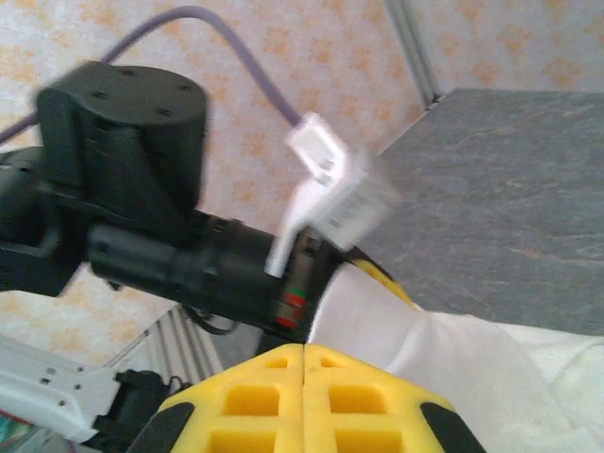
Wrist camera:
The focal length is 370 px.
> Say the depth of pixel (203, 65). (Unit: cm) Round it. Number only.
62
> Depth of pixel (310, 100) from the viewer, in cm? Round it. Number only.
73
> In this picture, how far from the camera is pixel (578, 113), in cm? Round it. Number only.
55
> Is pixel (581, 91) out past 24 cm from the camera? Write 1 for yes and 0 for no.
1
